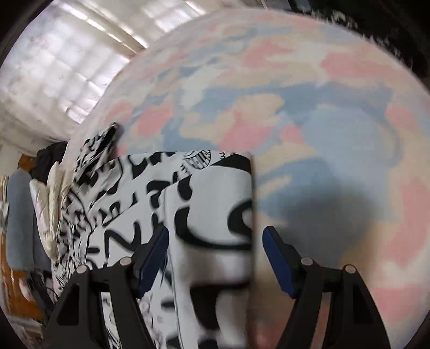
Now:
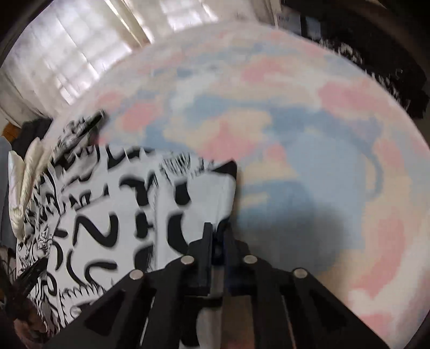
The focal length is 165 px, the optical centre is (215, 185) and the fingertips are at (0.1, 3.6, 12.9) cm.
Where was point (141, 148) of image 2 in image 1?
[162, 152]
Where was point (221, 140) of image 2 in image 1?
[237, 130]
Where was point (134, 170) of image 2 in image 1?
[159, 175]
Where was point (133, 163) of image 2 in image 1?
[156, 168]
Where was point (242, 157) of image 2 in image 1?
[260, 142]
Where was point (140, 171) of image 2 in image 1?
[165, 174]
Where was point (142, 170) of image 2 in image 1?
[167, 173]
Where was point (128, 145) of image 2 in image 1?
[148, 151]
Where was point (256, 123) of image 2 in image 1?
[268, 107]
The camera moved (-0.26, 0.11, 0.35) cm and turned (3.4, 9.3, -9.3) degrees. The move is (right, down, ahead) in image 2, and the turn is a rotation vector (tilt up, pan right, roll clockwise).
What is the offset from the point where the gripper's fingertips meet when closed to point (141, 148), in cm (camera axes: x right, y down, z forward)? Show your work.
Same point in image 1: (162, 152)
Lens distortion: small
Without the rotation = (162, 152) rotated by (-3.4, -9.3, 9.3) degrees = (137, 149)
Parallax in x = 137 - 141 = -4 px, too small to triangulate
Estimated depth: about 19.8 cm
Right of the camera: about -9.8 cm
Down from the camera: about -4.9 cm
From the fingertips = (right, down, depth) - fingertips = (-9.8, -4.9, 19.8) - (0.1, 3.6, 12.9) = (-9.9, -8.5, 6.9) cm
Between the fingers? no
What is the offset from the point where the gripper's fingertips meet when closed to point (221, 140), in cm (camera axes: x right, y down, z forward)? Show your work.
Same point in image 1: (237, 130)
Lens distortion: small
Without the rotation = (237, 130) rotated by (-3.4, -9.3, 9.3) degrees = (218, 143)
Parallax in x = 218 - 221 = -3 px, too small to triangulate
Estimated depth: about 17.6 cm
Right of the camera = (x - centre x) * depth / focal length = (221 - 215) * 17.6 / 165 = 0.6 cm
Down from the camera = (y - centre y) * depth / focal length = (140 - 185) * 17.6 / 165 = -4.8 cm
From the fingertips = (right, down, depth) - fingertips = (0.6, -4.8, 17.6) - (0.1, 3.6, 12.9) = (0.5, -8.4, 4.7) cm
Between the fingers? no
